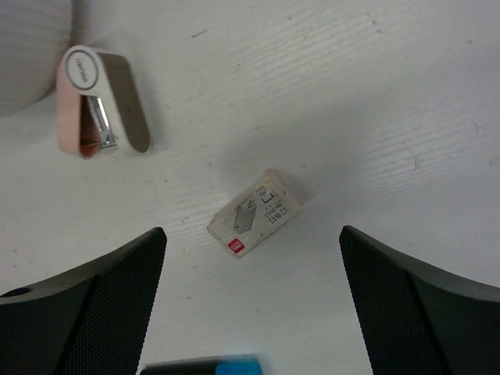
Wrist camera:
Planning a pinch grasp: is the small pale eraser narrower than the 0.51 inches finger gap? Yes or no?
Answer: No.
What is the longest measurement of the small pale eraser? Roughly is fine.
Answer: 2 inches.
